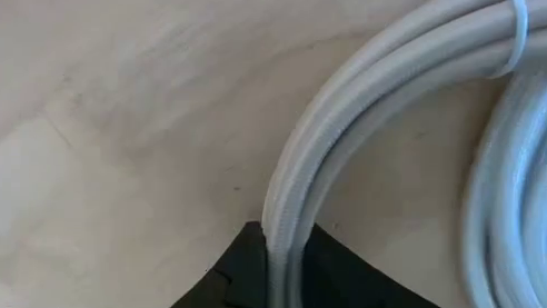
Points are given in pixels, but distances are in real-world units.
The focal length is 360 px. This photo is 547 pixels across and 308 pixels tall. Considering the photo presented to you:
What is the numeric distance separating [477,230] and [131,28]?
122mm

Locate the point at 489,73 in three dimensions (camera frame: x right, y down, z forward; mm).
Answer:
(58, -22, 103)

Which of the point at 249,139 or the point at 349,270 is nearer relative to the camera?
the point at 349,270

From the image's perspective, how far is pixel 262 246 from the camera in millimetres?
88

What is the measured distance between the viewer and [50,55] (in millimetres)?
102

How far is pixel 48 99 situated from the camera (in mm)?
105

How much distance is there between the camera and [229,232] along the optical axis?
118mm

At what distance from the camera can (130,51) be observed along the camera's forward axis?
103mm

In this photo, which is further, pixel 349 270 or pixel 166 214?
pixel 166 214

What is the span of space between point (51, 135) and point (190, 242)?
0.056 metres

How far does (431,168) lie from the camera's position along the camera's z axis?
11.4cm

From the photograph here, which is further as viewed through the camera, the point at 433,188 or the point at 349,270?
the point at 433,188

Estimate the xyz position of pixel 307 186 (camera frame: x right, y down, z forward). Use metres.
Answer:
(0.009, 0.009, 0.099)

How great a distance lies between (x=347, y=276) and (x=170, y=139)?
66 millimetres

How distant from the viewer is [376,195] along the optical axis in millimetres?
114

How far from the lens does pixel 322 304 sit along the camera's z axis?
7.8 centimetres

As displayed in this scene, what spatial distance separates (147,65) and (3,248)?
83 millimetres
